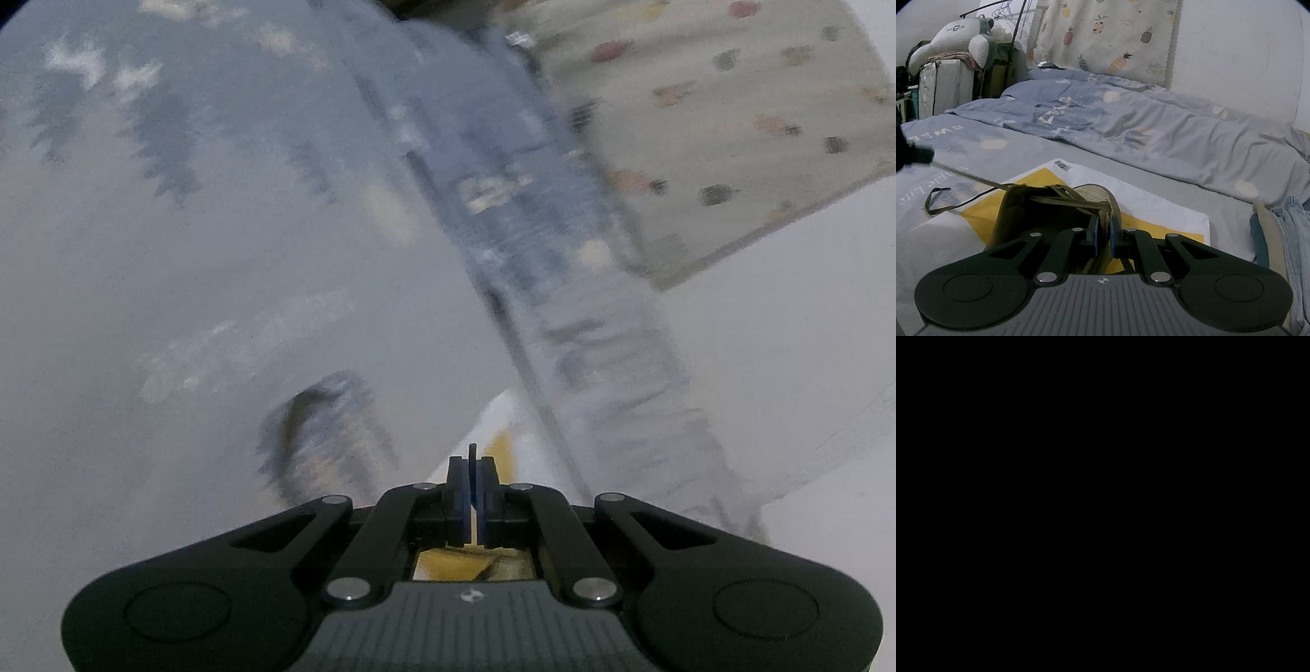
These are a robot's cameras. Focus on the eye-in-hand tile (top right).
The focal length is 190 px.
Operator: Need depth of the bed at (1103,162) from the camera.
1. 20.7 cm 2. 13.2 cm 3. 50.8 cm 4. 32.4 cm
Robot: 3.
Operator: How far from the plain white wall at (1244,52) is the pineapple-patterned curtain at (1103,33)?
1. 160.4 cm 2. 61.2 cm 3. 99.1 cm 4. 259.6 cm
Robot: 3.
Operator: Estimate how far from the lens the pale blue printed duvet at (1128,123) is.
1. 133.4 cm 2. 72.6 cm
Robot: 2.
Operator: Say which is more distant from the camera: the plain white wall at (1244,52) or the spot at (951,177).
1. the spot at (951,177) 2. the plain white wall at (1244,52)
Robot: 2.
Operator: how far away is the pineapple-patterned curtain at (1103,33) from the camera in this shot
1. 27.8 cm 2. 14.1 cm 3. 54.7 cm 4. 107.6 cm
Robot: 4.
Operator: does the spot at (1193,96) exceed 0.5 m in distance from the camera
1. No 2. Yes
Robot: 2.
